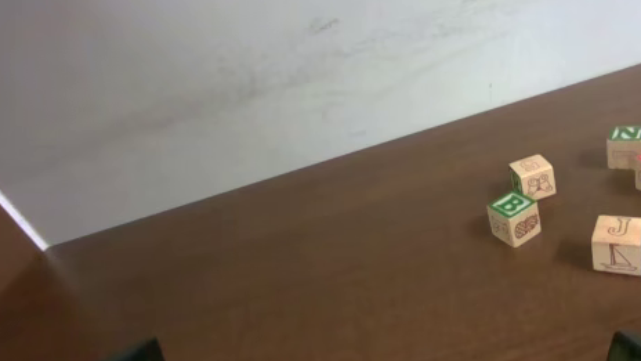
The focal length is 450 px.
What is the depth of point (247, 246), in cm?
50.0
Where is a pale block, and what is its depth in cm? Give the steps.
Pixel: (619, 231)
Edge pixels: (619, 216), (619, 273)
Size in the image = 273 - 216 = 57 px
True size ≈ 3.9 cm
Distance from the camera = focal length * true size / size in the image = 450 * 3.9 / 57 = 30.8 cm
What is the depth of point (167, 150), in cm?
61.4
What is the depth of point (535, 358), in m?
0.277
